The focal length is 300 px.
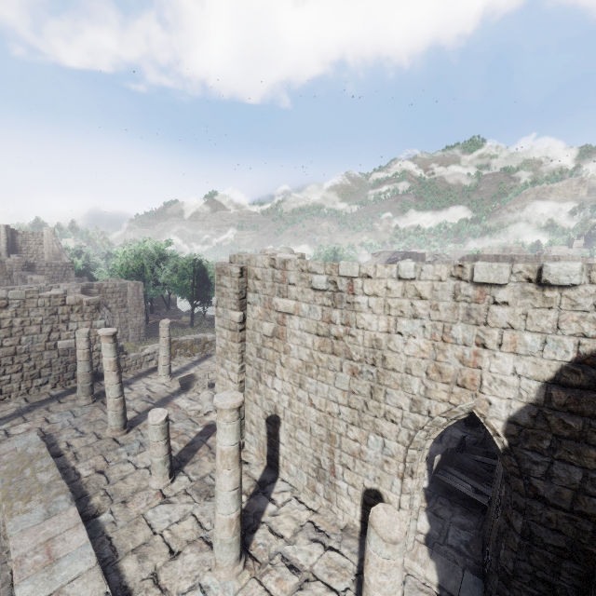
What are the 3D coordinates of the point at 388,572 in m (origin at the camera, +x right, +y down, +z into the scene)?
(1.18, 3.55, 3.86)

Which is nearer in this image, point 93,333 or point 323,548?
point 323,548

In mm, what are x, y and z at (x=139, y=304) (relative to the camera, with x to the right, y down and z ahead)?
(-15110, 665, 28359)

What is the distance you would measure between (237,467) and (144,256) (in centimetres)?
3743

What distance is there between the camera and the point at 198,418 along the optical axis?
1248 cm

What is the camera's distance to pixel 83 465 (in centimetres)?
943

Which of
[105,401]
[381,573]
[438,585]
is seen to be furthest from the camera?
[105,401]

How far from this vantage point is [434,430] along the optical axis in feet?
20.7

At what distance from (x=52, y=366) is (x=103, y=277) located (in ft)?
113

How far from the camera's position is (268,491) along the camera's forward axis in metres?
8.88

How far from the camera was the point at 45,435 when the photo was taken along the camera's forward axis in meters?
10.8

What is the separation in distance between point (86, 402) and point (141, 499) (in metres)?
6.95

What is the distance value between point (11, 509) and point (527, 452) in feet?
37.8

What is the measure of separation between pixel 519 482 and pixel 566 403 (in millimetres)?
1681

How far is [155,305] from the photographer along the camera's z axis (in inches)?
2245

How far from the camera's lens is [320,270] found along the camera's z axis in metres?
7.91

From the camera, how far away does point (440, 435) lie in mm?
11930

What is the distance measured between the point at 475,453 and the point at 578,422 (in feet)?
24.0

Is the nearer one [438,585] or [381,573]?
[381,573]

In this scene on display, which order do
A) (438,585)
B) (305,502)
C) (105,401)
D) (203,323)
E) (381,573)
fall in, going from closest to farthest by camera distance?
(381,573) → (438,585) → (305,502) → (105,401) → (203,323)

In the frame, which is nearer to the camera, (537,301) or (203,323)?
(537,301)

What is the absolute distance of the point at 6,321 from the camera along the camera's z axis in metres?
12.9

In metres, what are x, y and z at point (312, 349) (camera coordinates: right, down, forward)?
(0.40, 1.43, 8.25)
